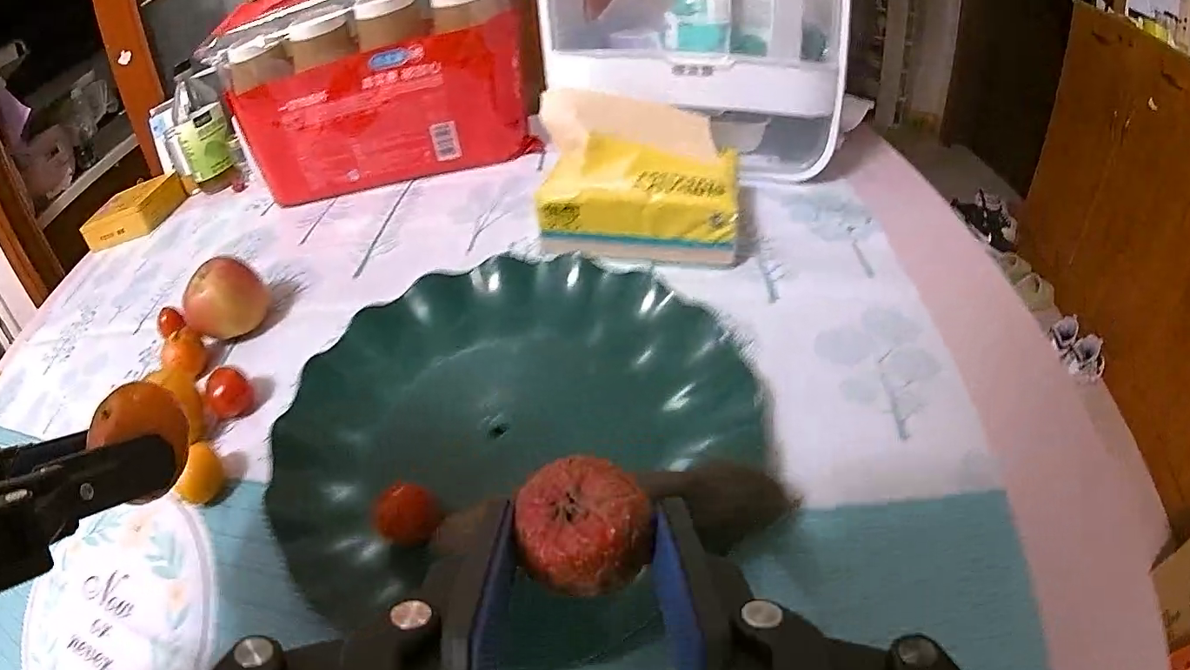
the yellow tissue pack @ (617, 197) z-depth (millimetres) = 326
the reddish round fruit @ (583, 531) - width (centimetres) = 3
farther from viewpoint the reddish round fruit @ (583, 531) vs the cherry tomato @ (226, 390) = cherry tomato
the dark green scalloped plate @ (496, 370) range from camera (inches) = 11
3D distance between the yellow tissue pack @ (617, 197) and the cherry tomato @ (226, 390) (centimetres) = 28
